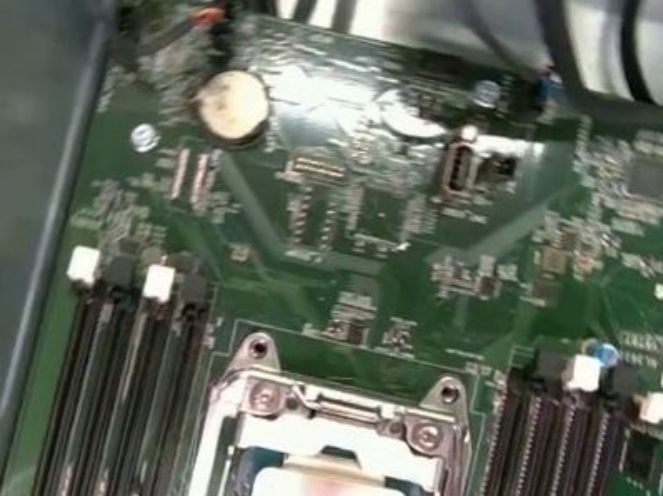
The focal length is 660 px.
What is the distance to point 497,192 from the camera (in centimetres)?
19.9

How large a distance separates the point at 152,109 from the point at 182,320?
0.207 feet

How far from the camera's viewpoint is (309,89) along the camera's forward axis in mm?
197

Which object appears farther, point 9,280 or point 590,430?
point 590,430

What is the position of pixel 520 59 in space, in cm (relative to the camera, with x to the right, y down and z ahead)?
(5.9, -6.0, 21.6)

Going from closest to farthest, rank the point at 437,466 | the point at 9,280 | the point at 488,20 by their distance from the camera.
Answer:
the point at 9,280, the point at 437,466, the point at 488,20

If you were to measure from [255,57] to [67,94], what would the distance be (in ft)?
0.18

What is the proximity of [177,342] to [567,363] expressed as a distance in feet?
0.35

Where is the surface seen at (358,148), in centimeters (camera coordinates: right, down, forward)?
(0.8, -2.9, 19.7)

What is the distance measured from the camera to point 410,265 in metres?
0.20

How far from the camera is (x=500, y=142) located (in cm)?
20.0

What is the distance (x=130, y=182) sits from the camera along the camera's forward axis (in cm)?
19.0

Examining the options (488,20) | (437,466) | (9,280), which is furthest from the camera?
(488,20)

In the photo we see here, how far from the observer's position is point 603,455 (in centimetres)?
18.9

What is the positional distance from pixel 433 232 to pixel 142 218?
0.279 feet

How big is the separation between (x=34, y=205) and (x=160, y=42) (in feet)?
0.18

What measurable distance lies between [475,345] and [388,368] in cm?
2.6

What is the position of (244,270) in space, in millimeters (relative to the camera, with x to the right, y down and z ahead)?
(-25, 7, 190)

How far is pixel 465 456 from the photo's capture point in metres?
0.19

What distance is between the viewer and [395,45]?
0.20m

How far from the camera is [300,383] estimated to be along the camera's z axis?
184 millimetres

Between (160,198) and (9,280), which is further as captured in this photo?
(160,198)
